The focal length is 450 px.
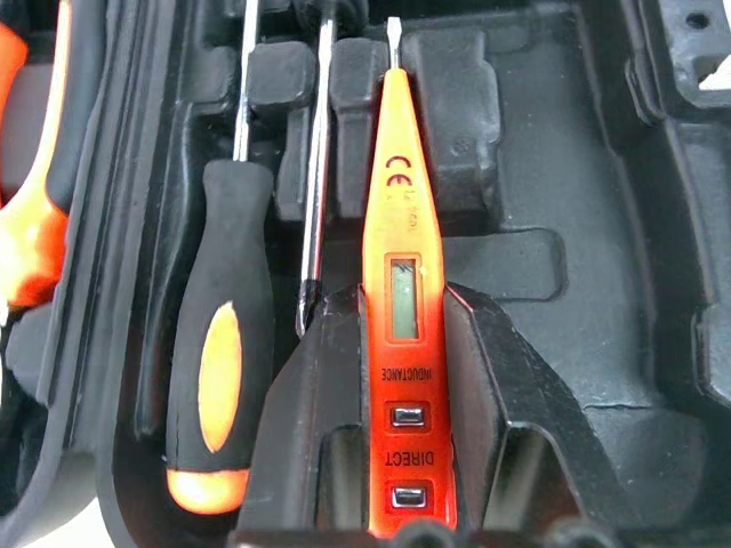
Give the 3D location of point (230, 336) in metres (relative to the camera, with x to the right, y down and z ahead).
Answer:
(-0.031, 0.014, 0.102)

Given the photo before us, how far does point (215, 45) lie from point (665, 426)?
0.154 m

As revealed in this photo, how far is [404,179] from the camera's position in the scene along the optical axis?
0.332ft

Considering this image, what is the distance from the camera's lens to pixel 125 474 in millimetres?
96

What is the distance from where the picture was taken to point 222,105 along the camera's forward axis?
121 mm

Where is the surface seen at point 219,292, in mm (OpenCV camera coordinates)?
(-33, 4, 104)

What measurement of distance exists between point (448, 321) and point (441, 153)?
4.2cm

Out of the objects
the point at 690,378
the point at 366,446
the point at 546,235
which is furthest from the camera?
the point at 546,235

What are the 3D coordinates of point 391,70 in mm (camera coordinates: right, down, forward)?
(7, -53, 117)

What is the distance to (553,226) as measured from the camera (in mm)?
118

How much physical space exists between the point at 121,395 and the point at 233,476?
3.0 cm

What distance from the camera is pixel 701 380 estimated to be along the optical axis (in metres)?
0.092

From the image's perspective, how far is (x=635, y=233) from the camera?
114 mm

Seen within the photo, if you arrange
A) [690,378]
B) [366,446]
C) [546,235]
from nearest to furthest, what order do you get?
[366,446] → [690,378] → [546,235]

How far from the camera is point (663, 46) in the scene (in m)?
0.104

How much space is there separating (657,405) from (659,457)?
0.038ft

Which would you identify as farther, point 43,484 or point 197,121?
point 197,121

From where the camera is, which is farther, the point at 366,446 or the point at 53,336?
the point at 53,336

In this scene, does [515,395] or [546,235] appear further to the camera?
[546,235]

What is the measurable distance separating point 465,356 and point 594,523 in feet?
0.100

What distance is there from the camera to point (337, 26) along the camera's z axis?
129mm

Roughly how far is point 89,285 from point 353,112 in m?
0.076

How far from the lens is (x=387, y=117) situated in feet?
0.360
